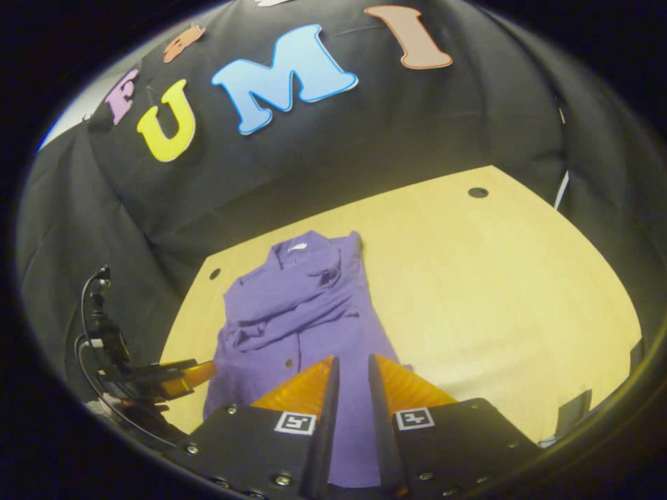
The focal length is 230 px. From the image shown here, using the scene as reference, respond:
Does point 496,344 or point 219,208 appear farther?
point 219,208

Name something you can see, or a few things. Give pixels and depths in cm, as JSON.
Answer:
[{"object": "garment", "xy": [299, 312], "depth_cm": 37.4}]

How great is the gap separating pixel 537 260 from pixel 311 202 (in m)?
0.618

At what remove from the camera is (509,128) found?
1.289 feet

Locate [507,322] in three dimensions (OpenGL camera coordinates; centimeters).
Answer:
(24.1, -11.4, -22.6)

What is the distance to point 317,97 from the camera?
0.443 meters

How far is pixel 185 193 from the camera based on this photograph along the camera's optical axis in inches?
26.09

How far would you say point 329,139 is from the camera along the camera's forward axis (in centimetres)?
53.1

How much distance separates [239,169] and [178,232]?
43.9 centimetres

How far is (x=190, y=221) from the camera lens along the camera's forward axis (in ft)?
2.433

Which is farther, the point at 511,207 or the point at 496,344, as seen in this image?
the point at 511,207

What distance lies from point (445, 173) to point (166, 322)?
163.2 cm

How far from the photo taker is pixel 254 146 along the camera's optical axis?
54.9cm

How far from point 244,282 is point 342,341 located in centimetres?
35.9

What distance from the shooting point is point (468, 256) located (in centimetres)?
34.8

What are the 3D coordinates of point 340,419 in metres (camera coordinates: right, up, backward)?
(0.004, -0.252, -0.214)

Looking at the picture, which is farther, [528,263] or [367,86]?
[367,86]

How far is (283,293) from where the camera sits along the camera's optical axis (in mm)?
438
